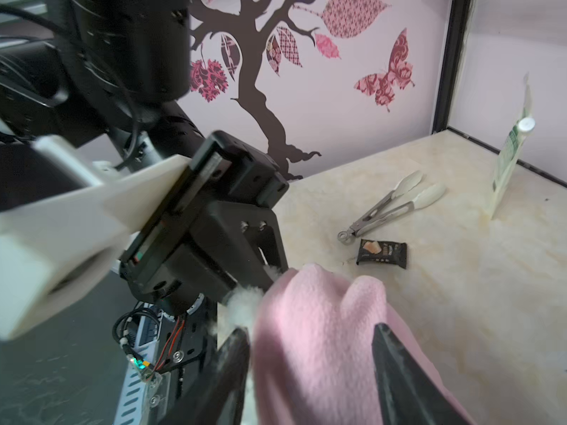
If the image centre were the origin and the x-axis pointed left, would the black snack packet at column 382, row 254's x value be positive or negative? Answer: negative
Of the gripper's right or left sides in the wrist camera view, which one lacks the black snack packet at column 382, row 254? Answer: left
If the camera focused exactly on the black snack packet at column 382, row 254, would the hoodie at column 321, row 294 be blurred because it lies behind the focus or in front of the focus? Answer: in front of the focus
